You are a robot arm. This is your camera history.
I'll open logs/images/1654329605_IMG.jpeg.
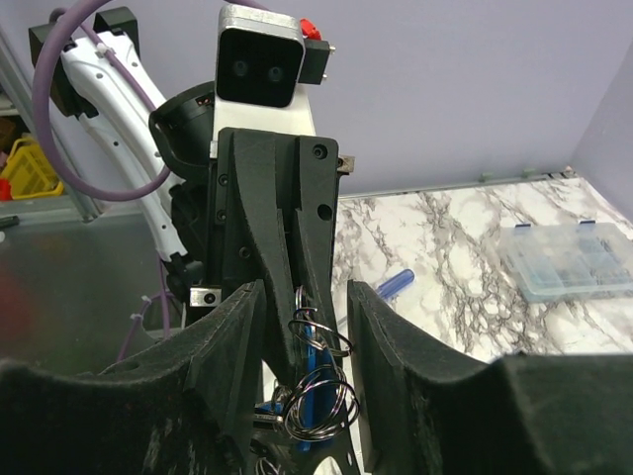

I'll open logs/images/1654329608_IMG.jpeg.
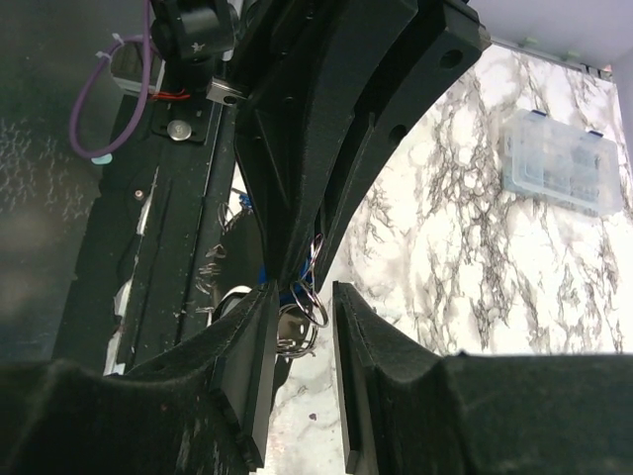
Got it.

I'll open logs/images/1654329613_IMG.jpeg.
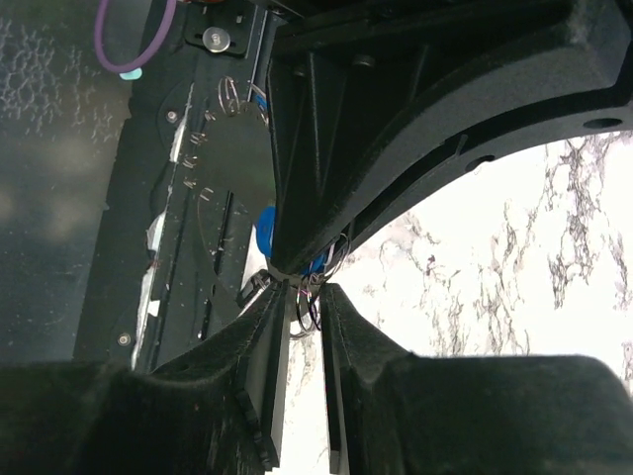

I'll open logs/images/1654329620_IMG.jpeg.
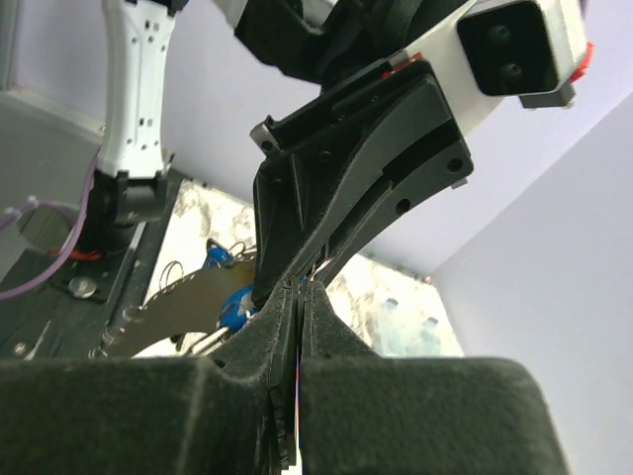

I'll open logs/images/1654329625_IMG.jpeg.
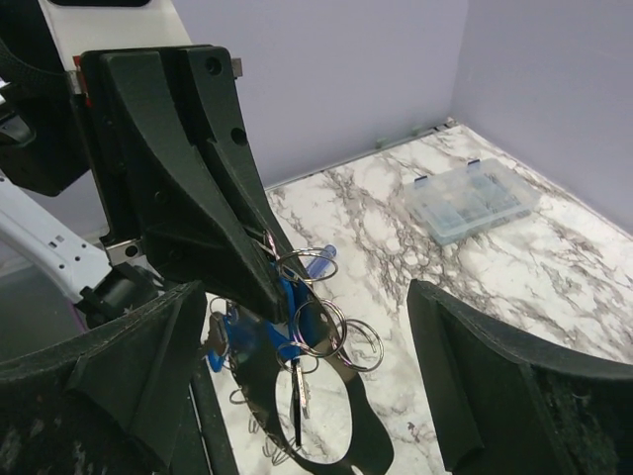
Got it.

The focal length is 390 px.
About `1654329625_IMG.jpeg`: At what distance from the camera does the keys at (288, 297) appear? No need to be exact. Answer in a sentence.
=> The z-distance from the camera to the keys at (288, 297) is 155 mm.
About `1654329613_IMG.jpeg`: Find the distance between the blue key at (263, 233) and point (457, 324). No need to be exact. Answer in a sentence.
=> Measured in 3D, the distance from the blue key at (263, 233) to point (457, 324) is 347 mm.
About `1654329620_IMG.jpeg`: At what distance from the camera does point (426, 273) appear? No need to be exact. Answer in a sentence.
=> From where the picture was taken, point (426, 273) is about 1108 mm away.
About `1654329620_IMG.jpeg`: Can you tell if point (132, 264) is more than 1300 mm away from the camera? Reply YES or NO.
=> NO
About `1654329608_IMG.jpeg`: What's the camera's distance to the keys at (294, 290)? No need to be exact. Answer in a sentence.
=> The camera sees the keys at (294, 290) at a depth of 163 mm.
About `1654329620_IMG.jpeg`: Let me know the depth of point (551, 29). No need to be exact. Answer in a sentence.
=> Measured from the camera, point (551, 29) is 149 mm away.
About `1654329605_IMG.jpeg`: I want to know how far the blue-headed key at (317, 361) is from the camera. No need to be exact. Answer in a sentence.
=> Along the camera's viewing axis, the blue-headed key at (317, 361) is 135 mm out.
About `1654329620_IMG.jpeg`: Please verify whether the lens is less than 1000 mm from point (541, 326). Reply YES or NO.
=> YES
